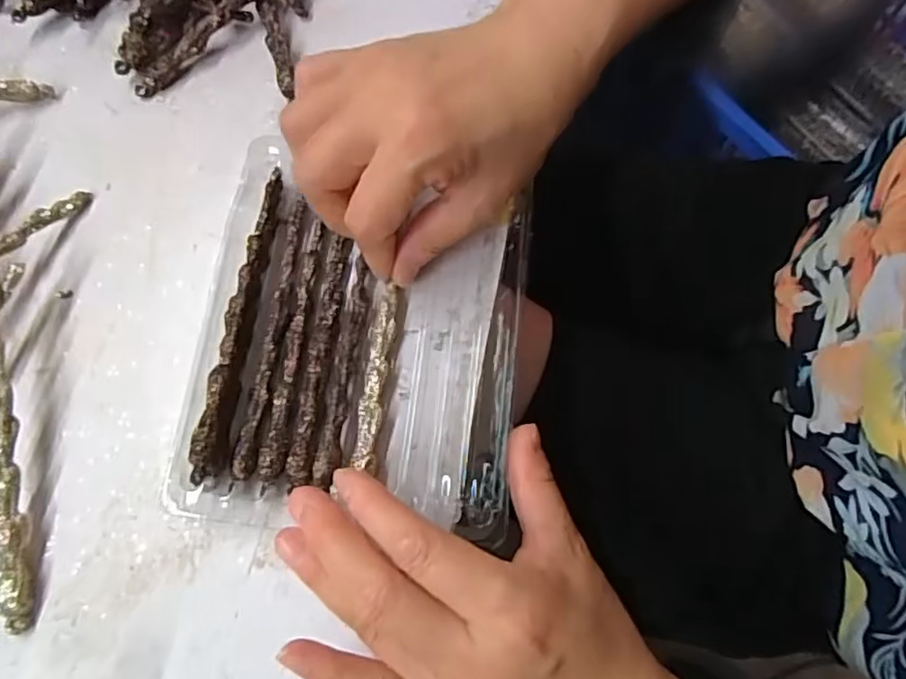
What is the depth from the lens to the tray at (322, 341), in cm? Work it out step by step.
Edge pixels: (273, 134), (186, 515)
Real size across the line of sight ≈ 17.9 cm
Apparent size = √((273 - 186)² + (515 - 134)²) = 391 px
Focal length ≈ 630 px
Distance = focal length × real size / apparent size = 630 × 17.9 / 391 = 28.8 cm
